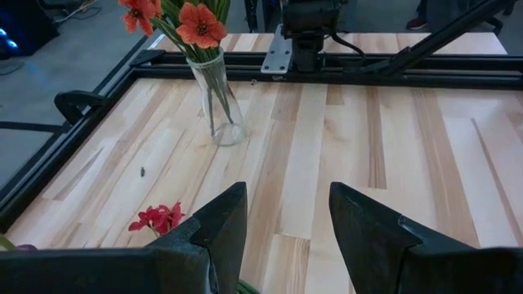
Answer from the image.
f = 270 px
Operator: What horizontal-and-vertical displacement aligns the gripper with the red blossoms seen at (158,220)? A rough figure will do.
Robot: Left by 5 inches, down by 5 inches
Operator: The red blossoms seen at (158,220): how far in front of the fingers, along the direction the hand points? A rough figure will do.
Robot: Approx. 6 inches
